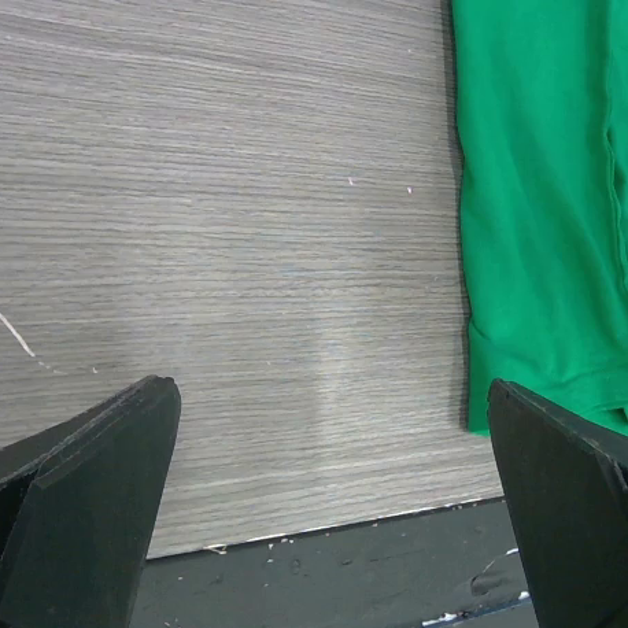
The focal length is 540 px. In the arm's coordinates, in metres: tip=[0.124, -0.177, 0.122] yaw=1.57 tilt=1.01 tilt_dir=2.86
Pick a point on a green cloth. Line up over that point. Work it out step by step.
Green cloth: pixel (594, 185)
Going straight down, the gripper lands at: (238, 388)
Offset right in the picture: about 0.215 m
Offset up in the picture: about 0.121 m
Picture right, in the arm's axes = (cos(yaw), sin(yaw)) = (cos(1.57), sin(1.57)) = (0.001, 1.000)
Picture up, in the arm's axes = (-sin(yaw), cos(yaw)) = (-1.000, 0.001)
Move = offset right * picture right + offset up * picture up = 0.215 * (0.001, 1.000) + 0.121 * (-1.000, 0.001) = (-0.121, 0.215) m
New position = tip + move = (0.124, -0.177) + (-0.121, 0.215) = (0.003, 0.038) m
Length of the move = sqrt((-0.121)^2 + 0.215^2) = 0.247 m
Lined up already (within 0.02 m)? 0.247 >= 0.02, so no
